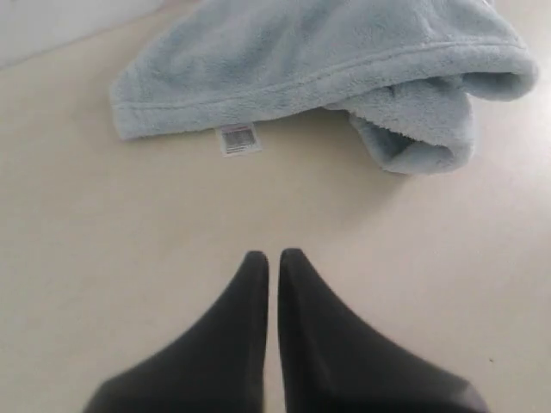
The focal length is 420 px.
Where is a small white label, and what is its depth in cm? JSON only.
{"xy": [238, 138], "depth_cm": 30.6}
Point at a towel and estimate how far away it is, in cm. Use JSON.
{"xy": [399, 64], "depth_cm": 25.7}
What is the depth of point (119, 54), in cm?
31.1
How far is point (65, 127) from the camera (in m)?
0.28
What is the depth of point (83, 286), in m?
0.24
